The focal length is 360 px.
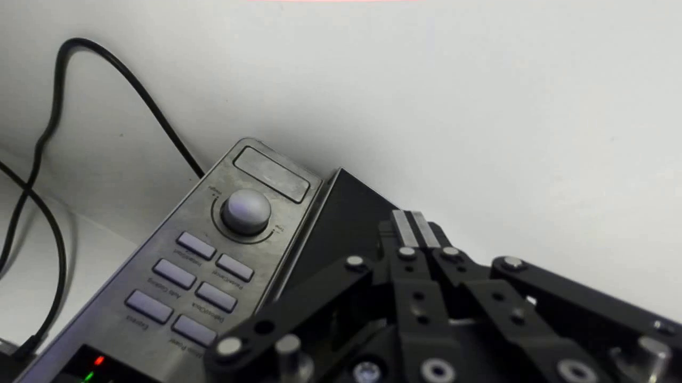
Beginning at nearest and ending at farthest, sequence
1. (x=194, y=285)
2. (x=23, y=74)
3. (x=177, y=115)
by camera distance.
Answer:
(x=194, y=285) < (x=177, y=115) < (x=23, y=74)

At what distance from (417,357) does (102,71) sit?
36.6cm

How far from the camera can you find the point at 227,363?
8.2 centimetres

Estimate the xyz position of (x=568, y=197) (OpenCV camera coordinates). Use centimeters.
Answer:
(17.3, 0.5, 27.1)

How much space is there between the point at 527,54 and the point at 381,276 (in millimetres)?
178

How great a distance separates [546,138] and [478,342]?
0.204 meters

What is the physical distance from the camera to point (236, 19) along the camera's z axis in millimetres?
258

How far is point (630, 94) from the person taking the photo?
0.710 ft

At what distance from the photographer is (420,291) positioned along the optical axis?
9.8cm

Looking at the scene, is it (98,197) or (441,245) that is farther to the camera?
(98,197)

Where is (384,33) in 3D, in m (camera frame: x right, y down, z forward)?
(0.032, -0.101, 0.235)

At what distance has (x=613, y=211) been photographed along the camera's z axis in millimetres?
269

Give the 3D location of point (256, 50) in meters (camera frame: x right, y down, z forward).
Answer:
(-0.059, -0.104, 0.269)

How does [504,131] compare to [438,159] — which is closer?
[504,131]

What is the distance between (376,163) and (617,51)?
6.60 inches

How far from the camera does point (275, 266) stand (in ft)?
0.797

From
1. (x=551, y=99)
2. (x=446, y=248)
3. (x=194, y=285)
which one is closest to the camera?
(x=446, y=248)

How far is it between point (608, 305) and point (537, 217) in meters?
0.211

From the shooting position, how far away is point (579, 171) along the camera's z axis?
256 millimetres

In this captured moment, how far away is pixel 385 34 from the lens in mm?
235

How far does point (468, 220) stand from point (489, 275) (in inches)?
8.04

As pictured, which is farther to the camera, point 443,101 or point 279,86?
point 279,86

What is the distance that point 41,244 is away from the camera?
46.4 centimetres
